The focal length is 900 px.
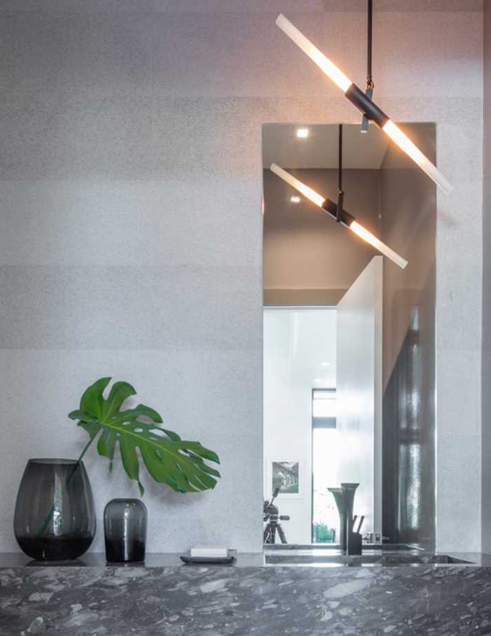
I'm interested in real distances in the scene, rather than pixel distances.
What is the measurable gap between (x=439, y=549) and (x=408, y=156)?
1.15 meters

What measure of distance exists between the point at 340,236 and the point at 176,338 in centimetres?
57

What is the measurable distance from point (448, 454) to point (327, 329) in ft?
1.68

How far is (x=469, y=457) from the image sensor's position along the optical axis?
2.62m

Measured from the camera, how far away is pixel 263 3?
9.06ft

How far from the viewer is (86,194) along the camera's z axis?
2.71 m

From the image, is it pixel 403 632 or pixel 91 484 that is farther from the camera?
pixel 91 484

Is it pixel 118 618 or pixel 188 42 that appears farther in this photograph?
pixel 188 42

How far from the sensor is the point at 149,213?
2.70 metres

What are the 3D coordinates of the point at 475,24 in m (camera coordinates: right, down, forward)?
(0.69, -0.88, 2.76)

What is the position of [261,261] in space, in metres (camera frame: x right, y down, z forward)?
(0.05, -0.17, 2.68)

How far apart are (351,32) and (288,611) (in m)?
1.69

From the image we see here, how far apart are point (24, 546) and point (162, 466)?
417 mm

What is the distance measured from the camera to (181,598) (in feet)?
7.01

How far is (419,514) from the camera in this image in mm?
2610

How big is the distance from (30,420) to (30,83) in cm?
100

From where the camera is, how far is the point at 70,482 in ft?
7.76

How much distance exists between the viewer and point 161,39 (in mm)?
2750

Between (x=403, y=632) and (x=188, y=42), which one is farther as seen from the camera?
(x=188, y=42)

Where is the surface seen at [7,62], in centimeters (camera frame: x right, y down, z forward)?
(-71, -76, 275)

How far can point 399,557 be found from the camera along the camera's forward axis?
2.52m
